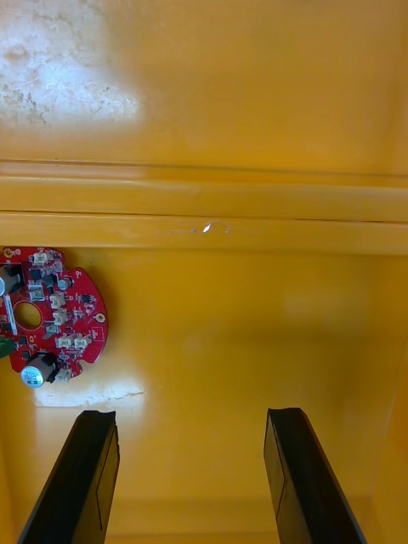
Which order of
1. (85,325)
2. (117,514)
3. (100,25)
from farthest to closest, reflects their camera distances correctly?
(117,514)
(85,325)
(100,25)

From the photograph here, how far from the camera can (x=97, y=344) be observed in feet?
0.707

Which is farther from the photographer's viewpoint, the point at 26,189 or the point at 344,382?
the point at 344,382

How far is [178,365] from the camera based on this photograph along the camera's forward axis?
0.240 meters

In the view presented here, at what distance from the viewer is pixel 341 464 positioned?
272 millimetres

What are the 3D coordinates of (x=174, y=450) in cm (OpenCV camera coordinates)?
(-1.7, 14.8, 26.3)

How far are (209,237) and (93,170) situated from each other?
0.095 metres

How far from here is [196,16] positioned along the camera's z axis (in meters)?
0.178

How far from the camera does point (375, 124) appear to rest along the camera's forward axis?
0.197m

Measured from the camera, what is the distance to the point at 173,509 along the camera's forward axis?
28.1 centimetres

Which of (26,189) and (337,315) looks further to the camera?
(337,315)

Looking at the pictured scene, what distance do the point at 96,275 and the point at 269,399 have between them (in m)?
0.156

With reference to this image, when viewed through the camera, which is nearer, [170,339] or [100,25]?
[100,25]

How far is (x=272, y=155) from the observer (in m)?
0.200

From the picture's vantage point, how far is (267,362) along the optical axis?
24.2cm

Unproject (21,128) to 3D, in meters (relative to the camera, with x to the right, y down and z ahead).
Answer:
(-0.101, -0.078, 0.192)

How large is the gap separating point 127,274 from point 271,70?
0.490ft

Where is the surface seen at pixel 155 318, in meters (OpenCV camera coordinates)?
(-0.028, 0.037, 0.229)

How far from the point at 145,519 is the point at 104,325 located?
19.5cm

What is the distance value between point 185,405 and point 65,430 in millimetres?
95

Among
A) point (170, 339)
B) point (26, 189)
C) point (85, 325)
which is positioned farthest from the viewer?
point (170, 339)

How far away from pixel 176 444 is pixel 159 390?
0.170 feet

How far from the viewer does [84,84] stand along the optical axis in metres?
0.186
